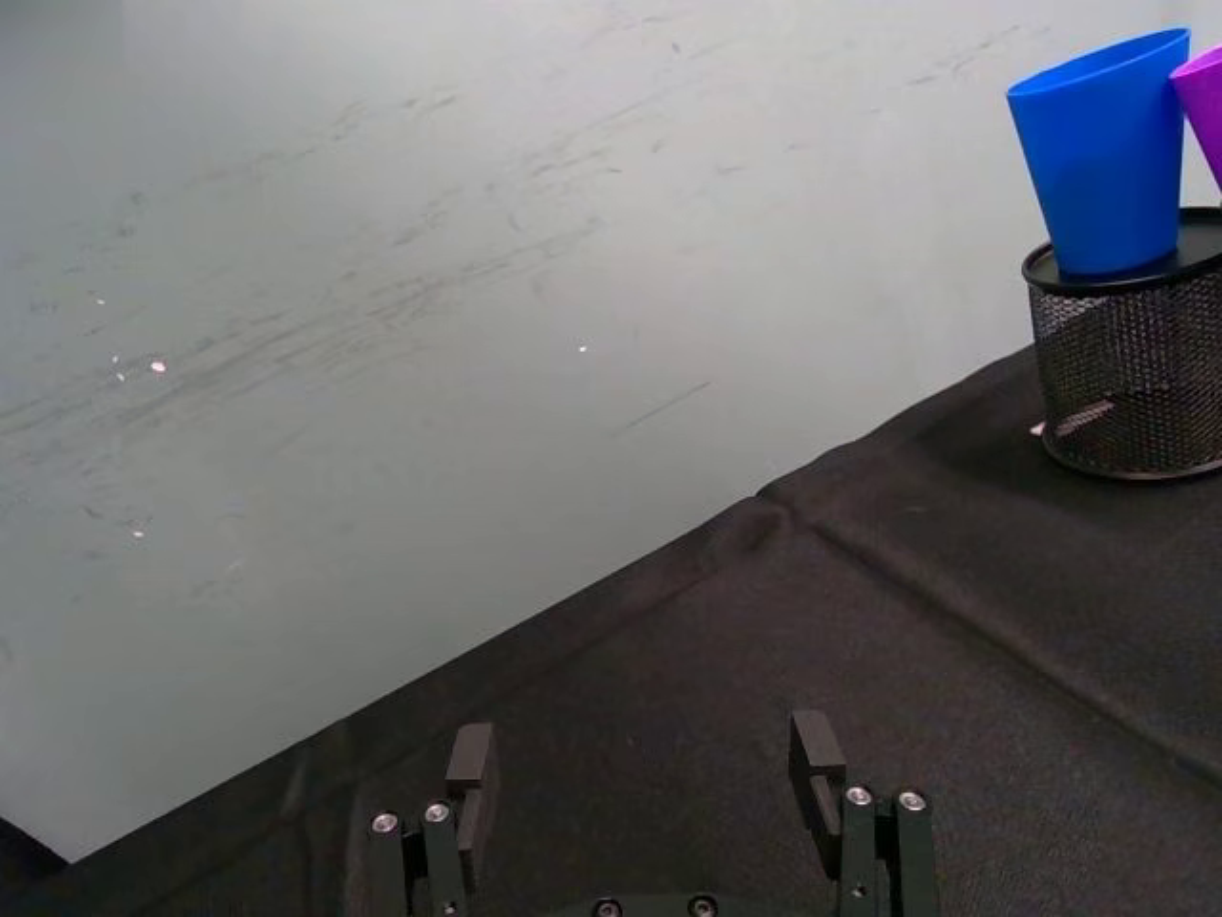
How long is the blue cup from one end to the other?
about 0.091 metres
